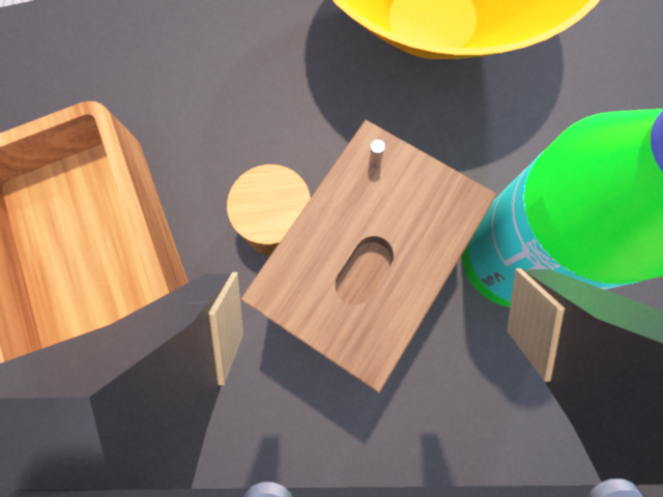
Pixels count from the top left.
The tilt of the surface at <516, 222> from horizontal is 90°.
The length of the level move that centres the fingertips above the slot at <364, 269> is 2cm.
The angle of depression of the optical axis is 76°.
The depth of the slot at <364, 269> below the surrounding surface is 1cm.
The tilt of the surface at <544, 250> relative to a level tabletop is 89°.
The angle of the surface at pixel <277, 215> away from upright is 90°.
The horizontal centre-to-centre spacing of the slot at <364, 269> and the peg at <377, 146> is 5cm.
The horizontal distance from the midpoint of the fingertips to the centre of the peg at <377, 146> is 7cm.
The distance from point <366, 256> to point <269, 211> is 6cm.
